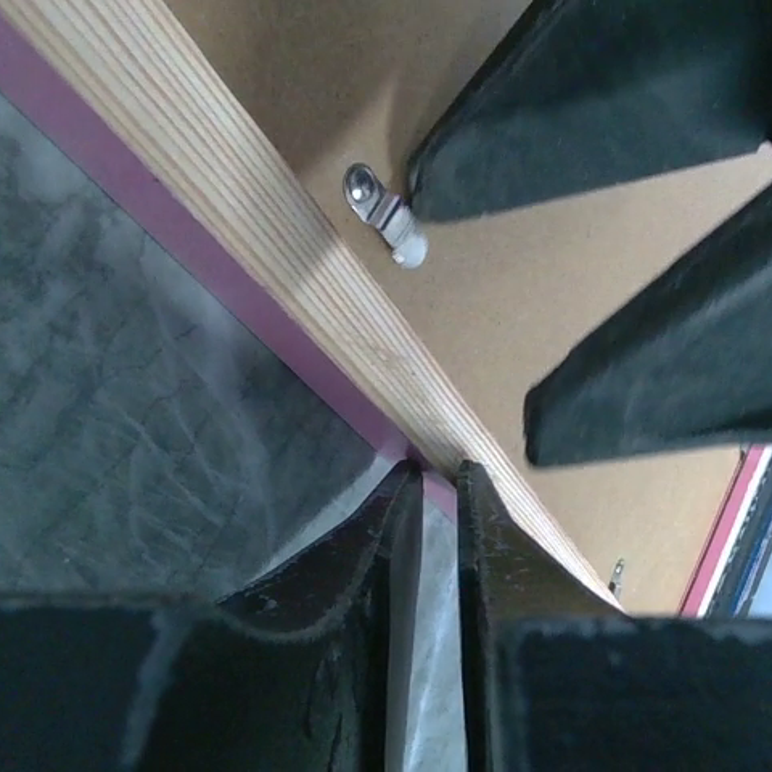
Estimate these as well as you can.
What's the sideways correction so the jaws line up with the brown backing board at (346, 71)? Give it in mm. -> 14 mm left
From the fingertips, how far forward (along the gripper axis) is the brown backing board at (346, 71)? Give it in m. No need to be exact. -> 0.03 m
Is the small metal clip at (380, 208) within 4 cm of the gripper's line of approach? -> no
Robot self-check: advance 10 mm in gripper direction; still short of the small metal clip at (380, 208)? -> yes
